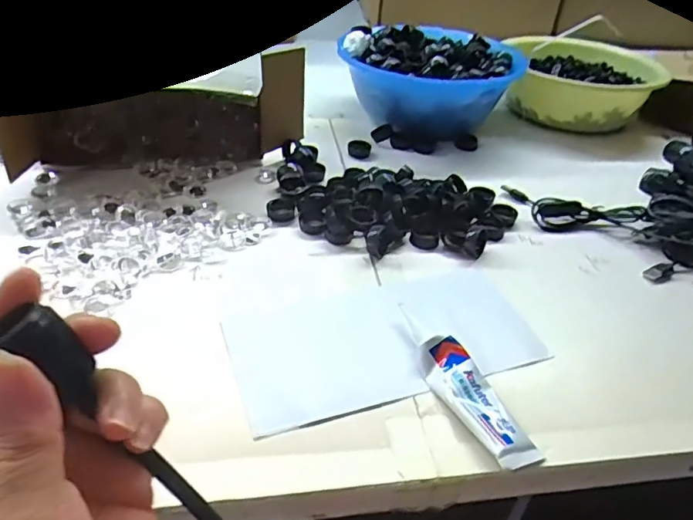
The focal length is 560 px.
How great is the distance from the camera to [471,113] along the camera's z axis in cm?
71.4

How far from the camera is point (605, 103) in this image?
0.753 metres

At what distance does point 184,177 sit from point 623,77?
645mm

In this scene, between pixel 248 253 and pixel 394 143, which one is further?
pixel 394 143

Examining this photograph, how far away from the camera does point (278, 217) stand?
56.2 centimetres

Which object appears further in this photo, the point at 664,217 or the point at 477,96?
the point at 477,96

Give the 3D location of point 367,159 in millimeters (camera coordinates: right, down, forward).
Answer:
(26, -122, 685)

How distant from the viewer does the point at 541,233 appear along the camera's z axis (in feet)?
1.888

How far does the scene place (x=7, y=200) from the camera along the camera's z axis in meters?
0.557

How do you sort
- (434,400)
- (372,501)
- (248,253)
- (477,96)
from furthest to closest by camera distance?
(477,96) > (248,253) > (434,400) > (372,501)

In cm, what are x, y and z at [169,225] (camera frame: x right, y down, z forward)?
(-16.6, -3.2, 52.8)

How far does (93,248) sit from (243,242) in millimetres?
129

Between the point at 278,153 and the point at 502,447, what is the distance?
0.435 m

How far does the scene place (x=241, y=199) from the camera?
58.9 centimetres

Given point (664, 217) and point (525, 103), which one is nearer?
point (664, 217)

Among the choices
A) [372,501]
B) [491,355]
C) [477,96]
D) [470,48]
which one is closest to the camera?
[372,501]

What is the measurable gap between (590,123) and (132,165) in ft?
1.984

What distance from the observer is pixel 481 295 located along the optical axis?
0.498 m

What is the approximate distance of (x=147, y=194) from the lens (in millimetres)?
575

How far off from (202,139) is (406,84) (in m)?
0.251

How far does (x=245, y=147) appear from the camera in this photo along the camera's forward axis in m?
0.663

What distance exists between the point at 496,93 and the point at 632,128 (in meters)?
0.293

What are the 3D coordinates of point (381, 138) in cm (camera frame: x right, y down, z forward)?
(4.5, -15.4, 71.6)
